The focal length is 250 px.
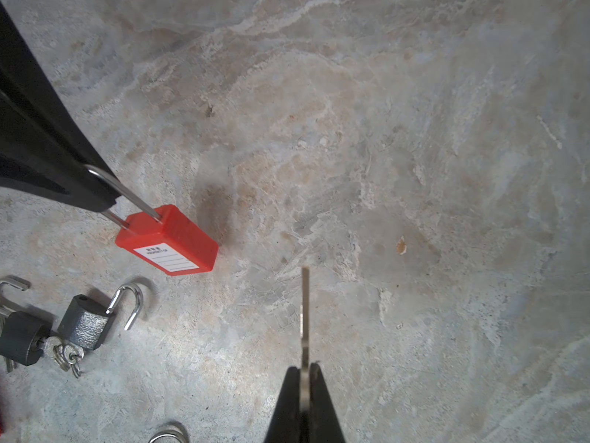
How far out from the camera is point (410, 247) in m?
0.182

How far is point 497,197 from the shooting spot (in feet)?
0.586

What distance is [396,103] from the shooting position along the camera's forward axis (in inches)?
7.49

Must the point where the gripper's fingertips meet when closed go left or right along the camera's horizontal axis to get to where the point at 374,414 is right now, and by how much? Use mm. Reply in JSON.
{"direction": "right", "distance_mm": 59}

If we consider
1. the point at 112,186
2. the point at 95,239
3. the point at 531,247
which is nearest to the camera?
the point at 112,186

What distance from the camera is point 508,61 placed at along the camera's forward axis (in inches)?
7.28

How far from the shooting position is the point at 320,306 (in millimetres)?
185

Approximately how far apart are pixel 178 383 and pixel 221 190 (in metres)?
0.145

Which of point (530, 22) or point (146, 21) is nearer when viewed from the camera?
point (530, 22)

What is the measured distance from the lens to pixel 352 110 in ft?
0.633

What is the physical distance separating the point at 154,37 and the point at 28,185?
0.159 metres

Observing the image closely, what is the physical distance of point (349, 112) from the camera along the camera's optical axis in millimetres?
193

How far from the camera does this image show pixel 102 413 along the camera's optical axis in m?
0.194

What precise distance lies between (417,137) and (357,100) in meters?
0.052

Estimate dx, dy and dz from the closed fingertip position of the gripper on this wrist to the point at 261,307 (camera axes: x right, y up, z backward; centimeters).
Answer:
(-2.5, -0.6, -9.7)

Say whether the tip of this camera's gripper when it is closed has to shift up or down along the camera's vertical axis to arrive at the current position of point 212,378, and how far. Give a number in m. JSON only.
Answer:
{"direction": "down", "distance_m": 0.058}

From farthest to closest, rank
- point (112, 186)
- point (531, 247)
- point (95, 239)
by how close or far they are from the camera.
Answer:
point (95, 239), point (531, 247), point (112, 186)

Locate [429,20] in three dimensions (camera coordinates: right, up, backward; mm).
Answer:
(100, 138, -192)

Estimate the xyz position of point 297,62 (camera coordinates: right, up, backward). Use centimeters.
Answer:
(0.2, 11.4, -19.9)

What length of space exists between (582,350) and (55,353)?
0.394 metres

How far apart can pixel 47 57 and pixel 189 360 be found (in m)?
0.263

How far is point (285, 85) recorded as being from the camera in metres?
0.199

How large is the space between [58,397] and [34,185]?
19.1cm

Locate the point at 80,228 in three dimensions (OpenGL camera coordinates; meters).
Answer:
(-0.176, -0.006, -0.207)

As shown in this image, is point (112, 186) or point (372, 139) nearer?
point (112, 186)

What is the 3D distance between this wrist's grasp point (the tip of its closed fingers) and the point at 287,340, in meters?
0.098

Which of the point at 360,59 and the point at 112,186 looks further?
the point at 360,59
